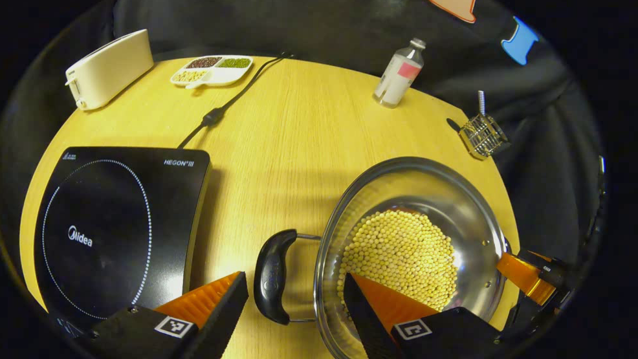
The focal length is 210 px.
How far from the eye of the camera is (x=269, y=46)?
0.448 metres

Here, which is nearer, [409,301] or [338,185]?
[409,301]

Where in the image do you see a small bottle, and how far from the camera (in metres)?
[398,74], 0.341 metres

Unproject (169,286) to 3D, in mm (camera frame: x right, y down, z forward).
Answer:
(-115, 95, 110)

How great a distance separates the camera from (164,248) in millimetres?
126

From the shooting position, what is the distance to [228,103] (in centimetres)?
30.5

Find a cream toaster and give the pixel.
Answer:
(109, 69)

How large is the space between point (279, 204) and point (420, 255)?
0.622ft

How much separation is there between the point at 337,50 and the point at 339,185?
0.454m

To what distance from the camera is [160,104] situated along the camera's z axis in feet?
0.912

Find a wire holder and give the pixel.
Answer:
[483,135]

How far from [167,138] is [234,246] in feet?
0.689

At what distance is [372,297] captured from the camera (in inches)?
4.15

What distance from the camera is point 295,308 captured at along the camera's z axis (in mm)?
166

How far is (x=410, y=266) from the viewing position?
0.688 ft

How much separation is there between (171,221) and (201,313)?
0.335 feet

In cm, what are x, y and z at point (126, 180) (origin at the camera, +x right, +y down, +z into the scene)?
(-19.5, -0.3, 14.3)

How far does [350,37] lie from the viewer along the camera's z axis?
1.353 ft

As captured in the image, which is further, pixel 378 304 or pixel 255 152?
pixel 255 152

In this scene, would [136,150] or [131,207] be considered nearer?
[131,207]
